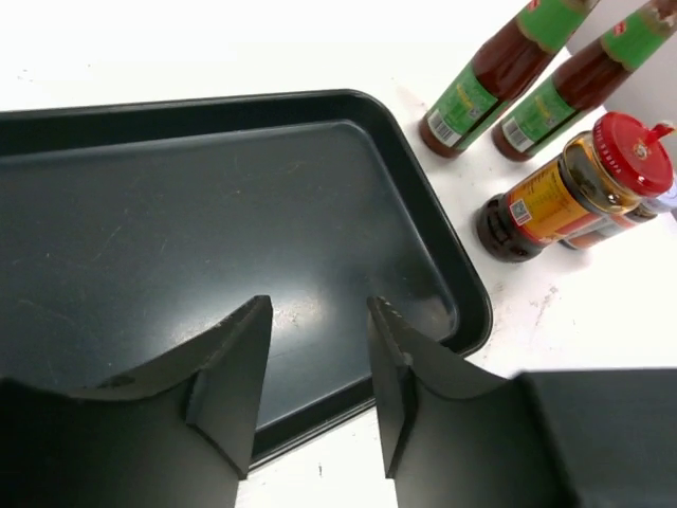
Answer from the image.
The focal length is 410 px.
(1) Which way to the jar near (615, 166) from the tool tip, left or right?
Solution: Right
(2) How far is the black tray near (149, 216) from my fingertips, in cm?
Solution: 17.3 centimetres
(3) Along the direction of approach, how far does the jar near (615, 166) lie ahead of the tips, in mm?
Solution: 132 millimetres
